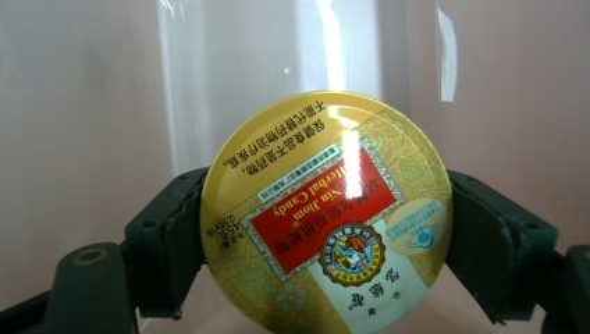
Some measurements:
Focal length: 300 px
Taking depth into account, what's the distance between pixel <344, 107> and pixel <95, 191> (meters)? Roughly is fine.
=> about 0.16m
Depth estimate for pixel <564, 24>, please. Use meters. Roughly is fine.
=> about 0.19m
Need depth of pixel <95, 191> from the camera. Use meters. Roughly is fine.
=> about 0.17m
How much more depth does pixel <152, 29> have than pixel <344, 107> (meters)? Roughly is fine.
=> about 0.10m
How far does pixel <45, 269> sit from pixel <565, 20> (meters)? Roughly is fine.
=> about 0.35m
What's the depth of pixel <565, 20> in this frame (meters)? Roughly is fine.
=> about 0.19m
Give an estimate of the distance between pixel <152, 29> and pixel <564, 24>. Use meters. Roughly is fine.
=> about 0.25m
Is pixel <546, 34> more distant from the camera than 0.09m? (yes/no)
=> yes
